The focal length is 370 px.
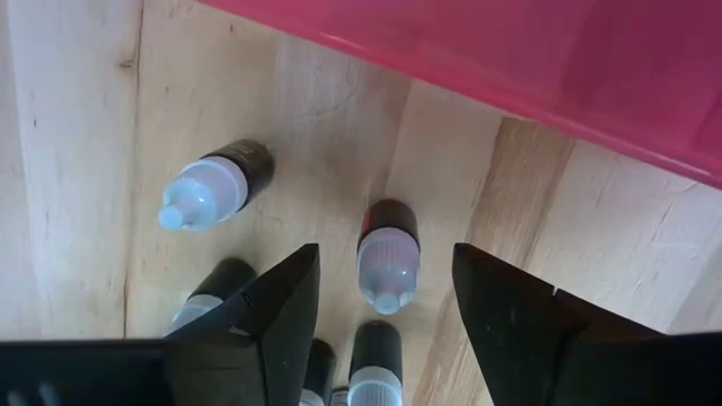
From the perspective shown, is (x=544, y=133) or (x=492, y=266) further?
(x=544, y=133)

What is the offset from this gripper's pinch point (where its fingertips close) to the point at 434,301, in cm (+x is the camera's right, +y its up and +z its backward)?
(1.8, -1.9, -2.9)

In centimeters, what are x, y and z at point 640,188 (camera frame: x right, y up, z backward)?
(9.1, 0.4, -11.7)

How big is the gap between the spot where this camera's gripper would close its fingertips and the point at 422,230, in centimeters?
2.5

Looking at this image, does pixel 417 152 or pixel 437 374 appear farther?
pixel 437 374

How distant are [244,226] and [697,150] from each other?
0.495 ft

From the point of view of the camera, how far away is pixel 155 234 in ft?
0.462

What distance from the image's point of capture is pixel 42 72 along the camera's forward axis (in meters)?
0.124

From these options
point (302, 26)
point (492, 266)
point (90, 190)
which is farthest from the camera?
point (90, 190)

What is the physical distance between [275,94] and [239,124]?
0.017m

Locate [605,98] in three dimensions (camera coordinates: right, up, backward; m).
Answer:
(0.074, 0.031, -0.110)

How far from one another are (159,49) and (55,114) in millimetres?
48

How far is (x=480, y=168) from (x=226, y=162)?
7.9 centimetres

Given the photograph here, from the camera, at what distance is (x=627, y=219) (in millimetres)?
121

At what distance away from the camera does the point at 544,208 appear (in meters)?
0.123

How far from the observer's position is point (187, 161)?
0.130 meters

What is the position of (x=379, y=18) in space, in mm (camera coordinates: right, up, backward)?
(6, 54, -109)

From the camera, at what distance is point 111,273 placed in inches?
5.84

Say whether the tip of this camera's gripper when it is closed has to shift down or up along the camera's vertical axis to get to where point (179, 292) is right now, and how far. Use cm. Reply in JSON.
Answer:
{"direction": "down", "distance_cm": 1.9}

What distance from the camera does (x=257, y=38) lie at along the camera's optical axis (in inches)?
4.50

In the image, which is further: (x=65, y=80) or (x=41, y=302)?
(x=41, y=302)

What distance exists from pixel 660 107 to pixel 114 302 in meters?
0.211

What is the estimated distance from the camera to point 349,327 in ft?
0.479

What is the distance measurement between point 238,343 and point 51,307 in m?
0.158

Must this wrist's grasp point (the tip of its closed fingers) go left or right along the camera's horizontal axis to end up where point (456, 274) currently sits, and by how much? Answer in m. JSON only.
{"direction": "right", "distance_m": 0.018}

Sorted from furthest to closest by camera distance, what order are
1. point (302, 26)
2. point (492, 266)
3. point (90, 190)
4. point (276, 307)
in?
point (90, 190) > point (302, 26) > point (492, 266) > point (276, 307)

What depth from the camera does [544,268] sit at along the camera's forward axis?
0.426 ft
